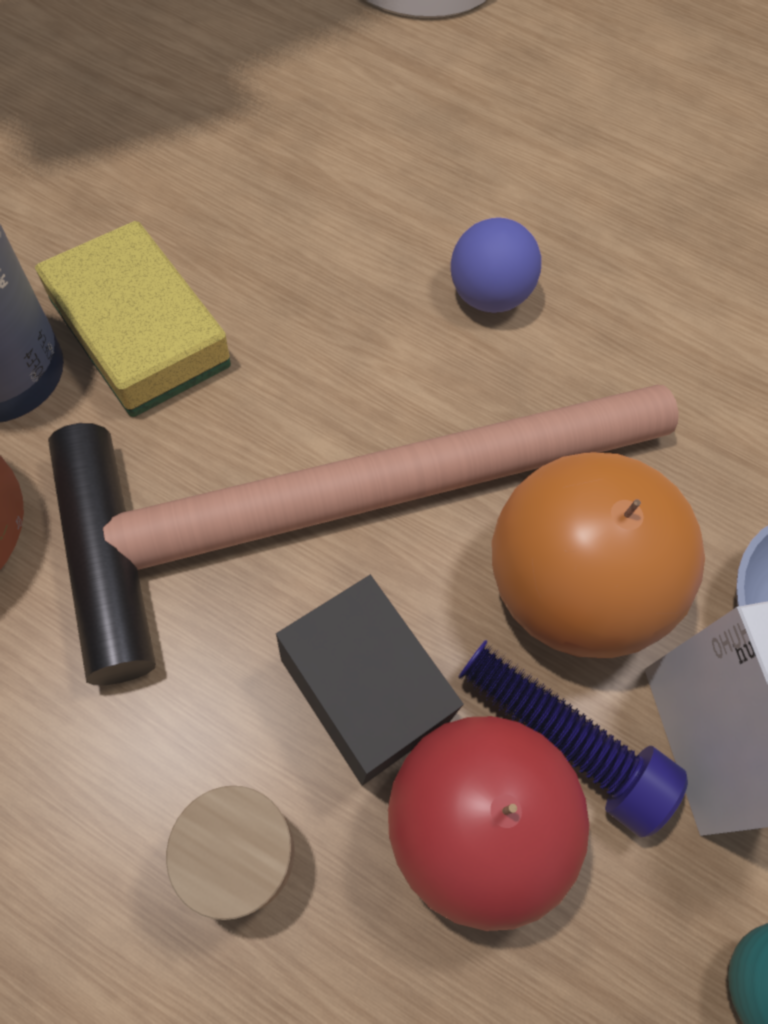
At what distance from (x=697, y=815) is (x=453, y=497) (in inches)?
6.54

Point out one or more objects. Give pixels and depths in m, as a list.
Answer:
- cylinder (229, 853): 0.263 m
- sponge (135, 317): 0.366 m

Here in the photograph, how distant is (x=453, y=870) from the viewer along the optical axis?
24.7 cm

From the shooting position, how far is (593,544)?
0.919 ft

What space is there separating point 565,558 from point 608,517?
0.021 metres

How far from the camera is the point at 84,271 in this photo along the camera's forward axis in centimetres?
37.6

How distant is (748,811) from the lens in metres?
0.273

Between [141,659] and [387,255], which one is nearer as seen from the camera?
[141,659]

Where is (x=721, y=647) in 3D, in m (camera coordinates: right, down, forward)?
(0.118, 0.047, 0.275)

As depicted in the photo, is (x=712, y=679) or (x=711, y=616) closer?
(x=712, y=679)

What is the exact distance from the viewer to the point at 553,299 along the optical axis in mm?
423

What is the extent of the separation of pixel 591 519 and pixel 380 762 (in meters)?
0.114

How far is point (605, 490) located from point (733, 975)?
0.571ft

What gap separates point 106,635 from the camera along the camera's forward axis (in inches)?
11.89

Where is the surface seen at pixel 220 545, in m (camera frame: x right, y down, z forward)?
(-0.070, 0.014, 0.335)

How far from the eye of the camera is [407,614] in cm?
34.2

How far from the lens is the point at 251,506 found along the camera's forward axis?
13.03 inches

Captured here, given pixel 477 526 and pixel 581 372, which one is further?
pixel 581 372
